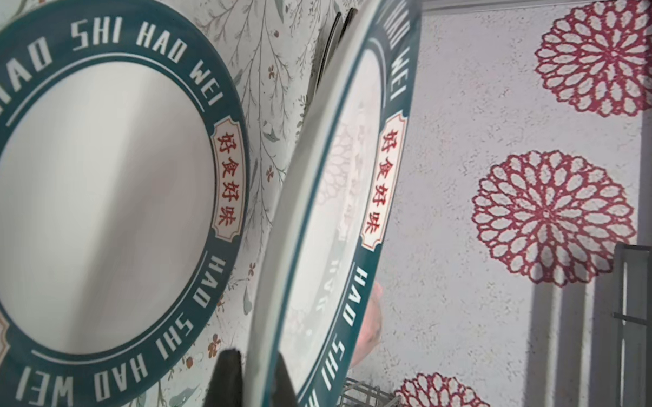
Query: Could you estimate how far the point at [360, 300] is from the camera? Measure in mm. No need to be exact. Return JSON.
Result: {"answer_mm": 223}
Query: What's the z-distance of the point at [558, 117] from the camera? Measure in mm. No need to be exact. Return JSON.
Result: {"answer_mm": 707}
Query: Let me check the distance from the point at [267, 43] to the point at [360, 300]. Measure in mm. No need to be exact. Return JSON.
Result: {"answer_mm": 209}
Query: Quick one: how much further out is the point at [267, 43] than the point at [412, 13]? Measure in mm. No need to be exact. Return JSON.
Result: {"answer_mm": 152}
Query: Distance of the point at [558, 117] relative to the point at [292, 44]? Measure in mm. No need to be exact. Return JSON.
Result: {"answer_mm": 553}
